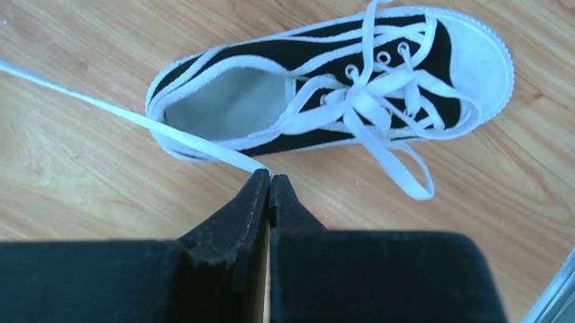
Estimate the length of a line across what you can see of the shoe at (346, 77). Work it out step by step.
True span ≈ 18.4 cm
Edges: (222, 45), (495, 115)
Apparent span = √((495 - 222)² + (115 - 45)²) = 282 px
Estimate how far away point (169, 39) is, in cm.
26.0
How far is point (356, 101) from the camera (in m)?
0.180
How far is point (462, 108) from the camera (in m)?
0.225
